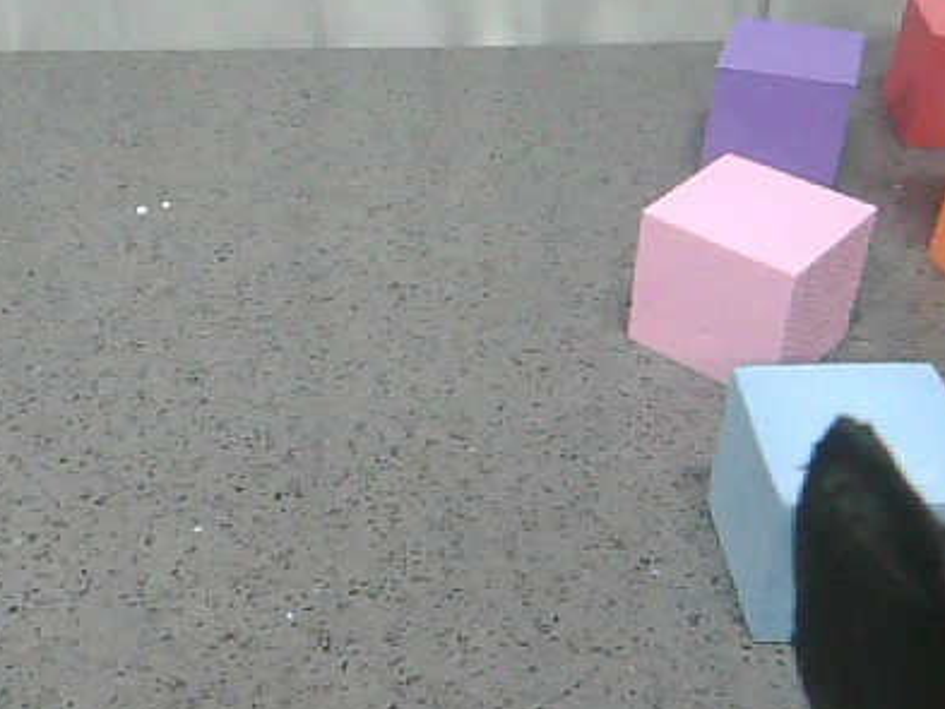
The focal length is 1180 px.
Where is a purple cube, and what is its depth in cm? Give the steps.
Pixel: (787, 75)
Edge pixels: (714, 84), (849, 109)
Size in pixels = sqrt((849 - 714)^2 + (109 - 84)^2) = 137 px
Physical size ≈ 5.9 cm
Depth = focal length * physical size / size in pixels = 1180 * 5.9 / 137 = 50.8 cm
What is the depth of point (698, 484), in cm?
40.4
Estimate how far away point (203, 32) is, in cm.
70.3
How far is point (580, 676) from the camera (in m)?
0.341
